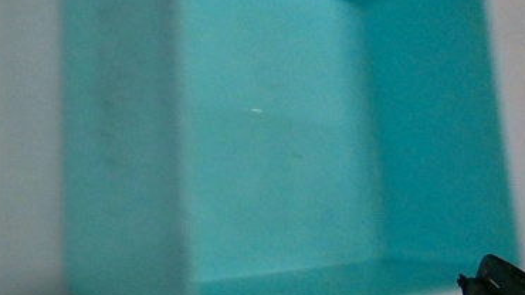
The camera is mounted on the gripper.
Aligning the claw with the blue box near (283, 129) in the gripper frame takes 62 millimetres right and 114 millimetres down.
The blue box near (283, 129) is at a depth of 393 millimetres.
